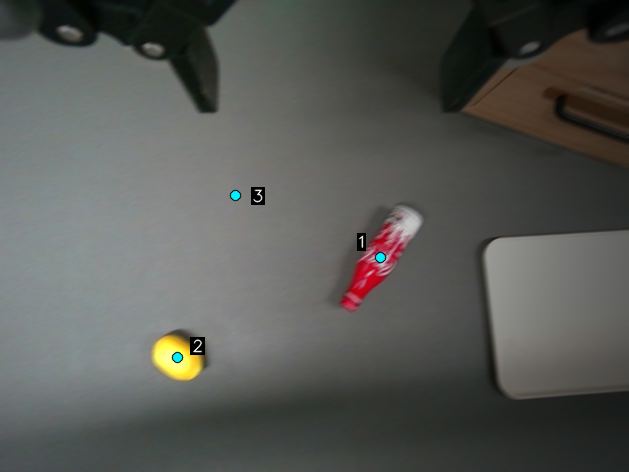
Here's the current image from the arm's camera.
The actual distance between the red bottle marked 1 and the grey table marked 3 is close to 0.268 m.
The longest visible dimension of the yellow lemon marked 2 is 0.083 m.
